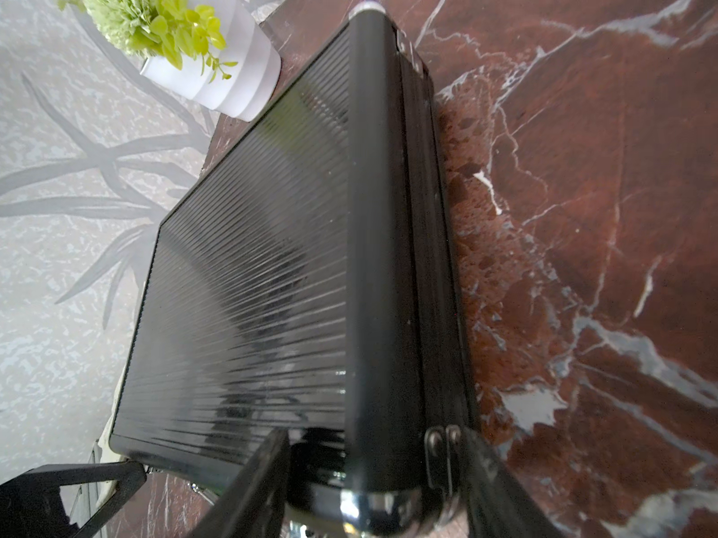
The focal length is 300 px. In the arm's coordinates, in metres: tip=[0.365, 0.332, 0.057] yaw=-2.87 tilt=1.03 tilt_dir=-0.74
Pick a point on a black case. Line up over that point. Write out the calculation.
Black case: pixel (301, 327)
Spot straight below the gripper: (372, 443)
Error right in the image: about -0.027 m
Error up in the image: about 0.036 m
Image right, in the arm's axes = (cos(yaw), sin(yaw)) = (cos(-2.87), sin(-2.87)) = (-0.963, -0.268)
Image up, in the arm's axes = (-sin(yaw), cos(yaw)) = (0.268, -0.963)
Move = error right * image right + error up * image up = -0.027 * (-0.963, -0.268) + 0.036 * (0.268, -0.963) = (0.036, -0.027) m
Target = tip + move = (0.365, 0.332) + (0.036, -0.027) = (0.401, 0.305) m
Length of the move = sqrt(0.036^2 + (-0.027)^2) = 0.045 m
Lined up before moving (within 0.02 m)? 0.045 >= 0.02, so no
